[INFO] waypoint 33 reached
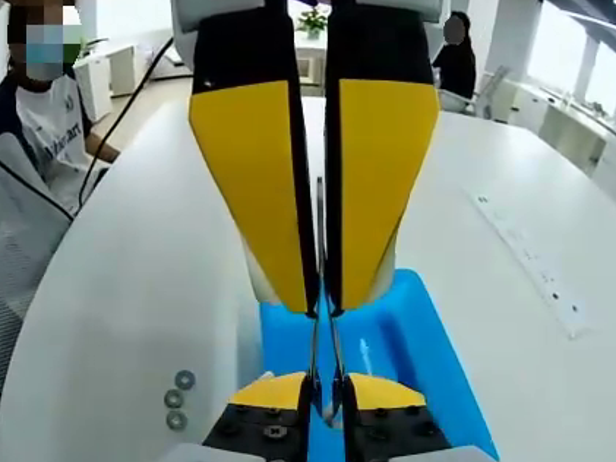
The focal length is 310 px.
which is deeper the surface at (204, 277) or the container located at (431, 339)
The surface at (204, 277)
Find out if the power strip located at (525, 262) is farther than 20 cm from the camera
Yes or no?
Yes
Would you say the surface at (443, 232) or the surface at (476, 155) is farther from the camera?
The surface at (476, 155)
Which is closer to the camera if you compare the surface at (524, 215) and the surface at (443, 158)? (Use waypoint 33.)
The surface at (524, 215)
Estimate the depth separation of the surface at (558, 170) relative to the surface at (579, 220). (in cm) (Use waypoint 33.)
About 18.6 cm
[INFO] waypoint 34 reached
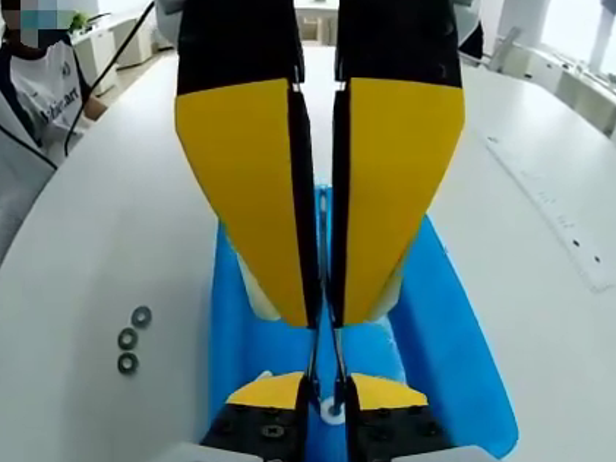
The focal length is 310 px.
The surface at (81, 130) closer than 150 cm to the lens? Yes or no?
Yes
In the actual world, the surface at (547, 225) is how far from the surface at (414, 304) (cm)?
About 20.5 cm
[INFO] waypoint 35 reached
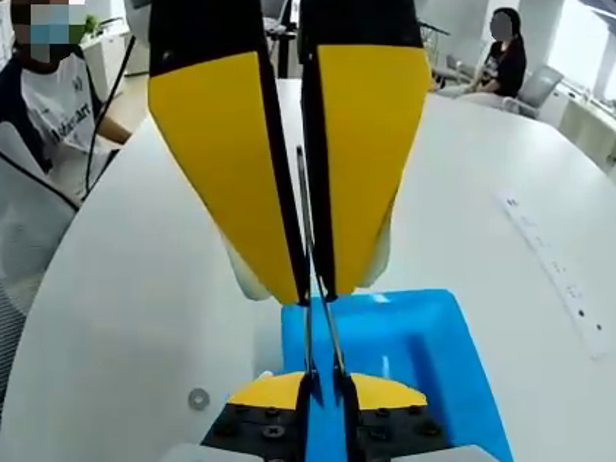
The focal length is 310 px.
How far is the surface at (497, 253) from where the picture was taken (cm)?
About 30.6 cm
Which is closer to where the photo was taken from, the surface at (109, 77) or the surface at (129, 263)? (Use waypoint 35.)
The surface at (129, 263)
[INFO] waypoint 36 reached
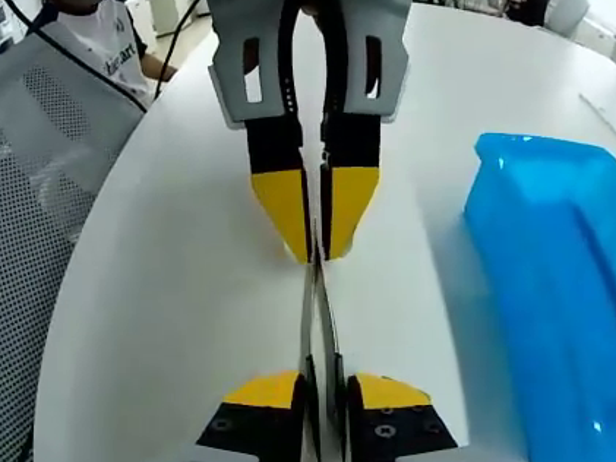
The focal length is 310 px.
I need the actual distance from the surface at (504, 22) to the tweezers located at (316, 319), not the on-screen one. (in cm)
About 83.0 cm
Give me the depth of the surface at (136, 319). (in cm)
About 14.4 cm
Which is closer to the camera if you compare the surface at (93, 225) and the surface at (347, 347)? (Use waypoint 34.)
The surface at (347, 347)
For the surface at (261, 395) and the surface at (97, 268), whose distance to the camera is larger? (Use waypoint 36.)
The surface at (97, 268)
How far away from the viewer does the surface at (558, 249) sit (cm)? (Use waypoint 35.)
About 31.9 cm
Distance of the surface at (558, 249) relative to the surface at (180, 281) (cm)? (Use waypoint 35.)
About 45.5 cm
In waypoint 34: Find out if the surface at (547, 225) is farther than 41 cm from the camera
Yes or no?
No
